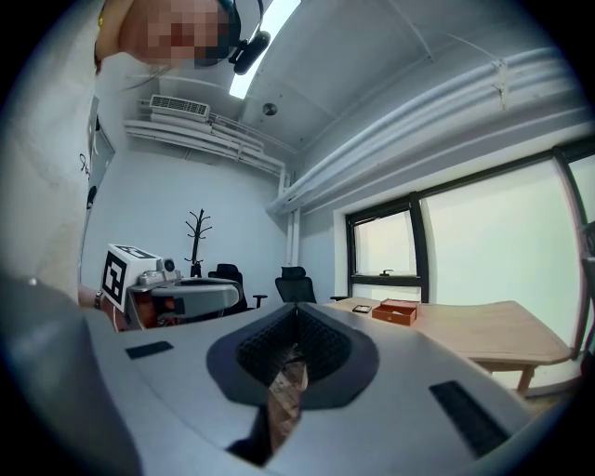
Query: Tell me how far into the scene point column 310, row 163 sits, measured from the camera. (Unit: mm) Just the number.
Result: 2360
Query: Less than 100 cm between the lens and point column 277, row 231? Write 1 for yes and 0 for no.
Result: 0
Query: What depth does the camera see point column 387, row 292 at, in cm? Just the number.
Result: 140.1
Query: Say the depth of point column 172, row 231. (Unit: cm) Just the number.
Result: 158.6
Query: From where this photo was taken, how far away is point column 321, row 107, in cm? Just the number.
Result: 166.5
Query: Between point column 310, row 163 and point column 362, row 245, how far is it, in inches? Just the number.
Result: 65.9
